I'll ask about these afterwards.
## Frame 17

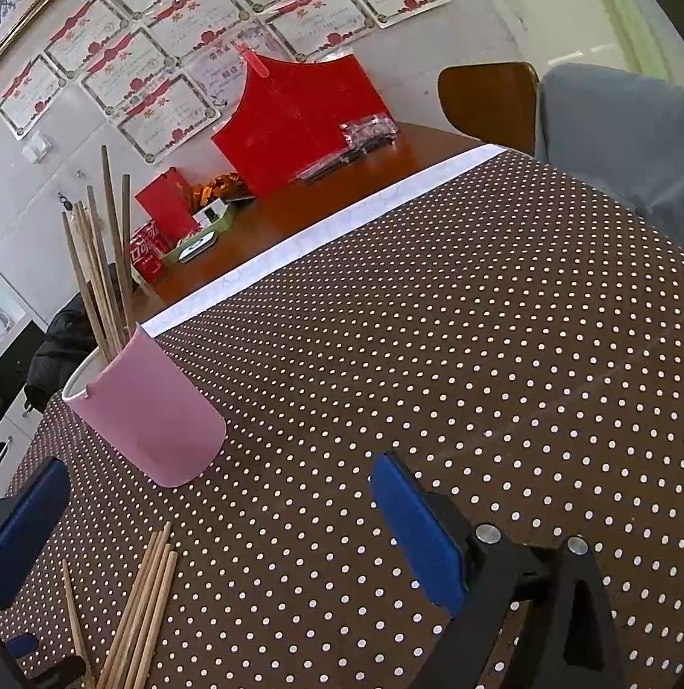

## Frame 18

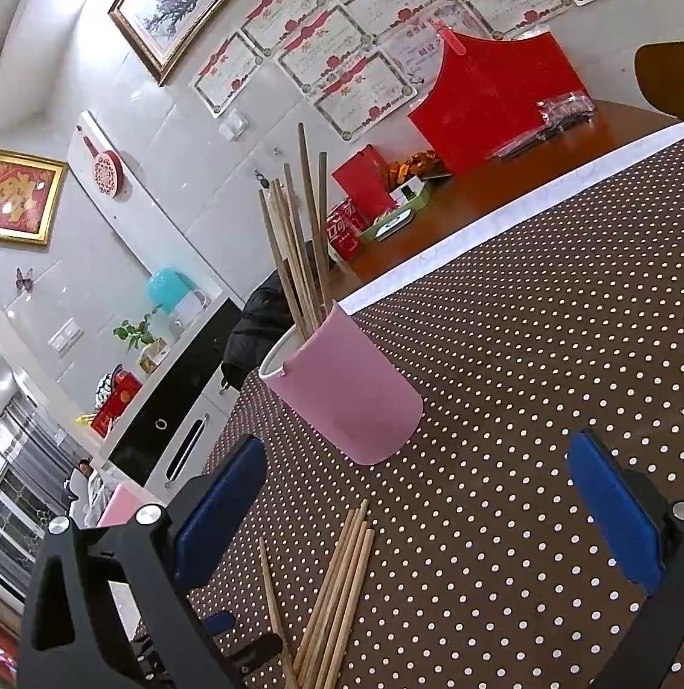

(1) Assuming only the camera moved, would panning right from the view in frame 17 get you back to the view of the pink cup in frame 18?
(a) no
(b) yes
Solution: a
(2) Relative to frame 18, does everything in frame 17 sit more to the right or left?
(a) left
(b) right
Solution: a
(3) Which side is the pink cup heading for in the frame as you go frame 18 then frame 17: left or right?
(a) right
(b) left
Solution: b
